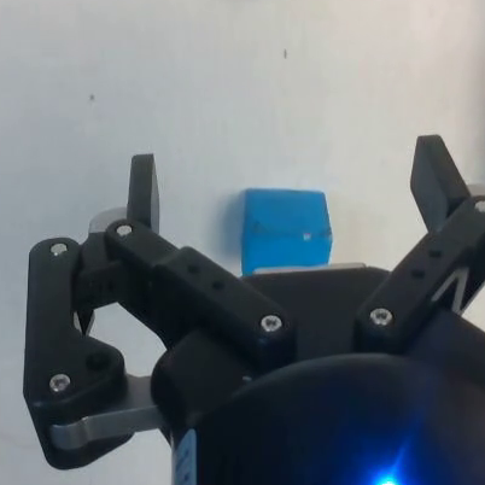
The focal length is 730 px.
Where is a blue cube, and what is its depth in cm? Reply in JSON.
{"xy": [286, 225], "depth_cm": 44.0}
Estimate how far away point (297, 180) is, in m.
0.465
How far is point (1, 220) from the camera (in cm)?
49.5
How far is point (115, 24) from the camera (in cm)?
40.4
